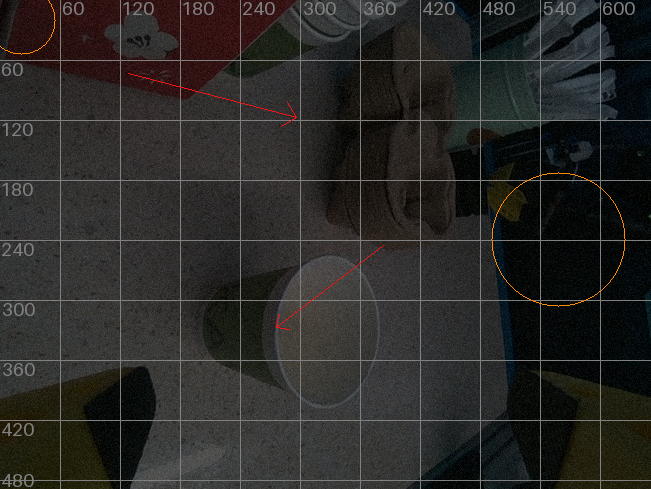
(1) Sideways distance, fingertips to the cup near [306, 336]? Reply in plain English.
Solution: The left/right gap between the gripper fingers and the cup near [306, 336] measures 1.8 cm to the left.
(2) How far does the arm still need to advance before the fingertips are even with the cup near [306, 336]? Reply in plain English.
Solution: For the fingertips to be even with the cup near [306, 336], the arm must advance 15.9 cm.
